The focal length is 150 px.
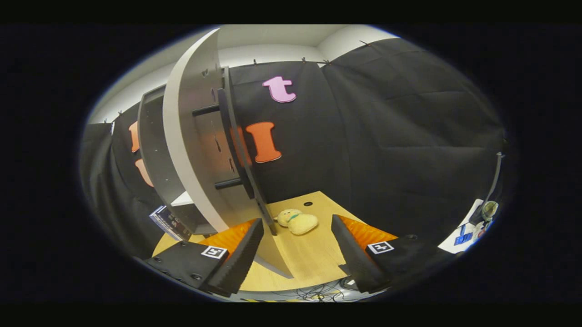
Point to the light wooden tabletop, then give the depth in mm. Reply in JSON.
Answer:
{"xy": [304, 259], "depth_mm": 480}

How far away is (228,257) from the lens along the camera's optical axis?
0.240ft

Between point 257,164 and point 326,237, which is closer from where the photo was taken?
point 326,237

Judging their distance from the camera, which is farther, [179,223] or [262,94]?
[262,94]

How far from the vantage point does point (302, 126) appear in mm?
980

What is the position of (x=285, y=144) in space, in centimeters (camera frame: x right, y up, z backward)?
(-6.3, 19.2, -98.7)

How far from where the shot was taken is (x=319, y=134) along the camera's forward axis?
102.0cm

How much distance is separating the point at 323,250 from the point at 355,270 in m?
0.531

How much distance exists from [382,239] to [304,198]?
961 mm

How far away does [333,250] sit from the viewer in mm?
499

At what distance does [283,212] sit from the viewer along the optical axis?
751 mm

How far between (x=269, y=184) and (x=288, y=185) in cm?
14.0

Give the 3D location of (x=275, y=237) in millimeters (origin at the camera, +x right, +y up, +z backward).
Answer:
(-91, -369, -630)

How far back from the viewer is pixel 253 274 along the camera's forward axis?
1.310 feet

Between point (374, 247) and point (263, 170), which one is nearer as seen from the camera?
point (374, 247)

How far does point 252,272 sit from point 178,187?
53.7 cm

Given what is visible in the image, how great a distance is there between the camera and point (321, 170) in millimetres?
1093

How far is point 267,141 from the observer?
94.6cm

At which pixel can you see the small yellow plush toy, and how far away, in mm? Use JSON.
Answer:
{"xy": [298, 221], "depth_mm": 647}
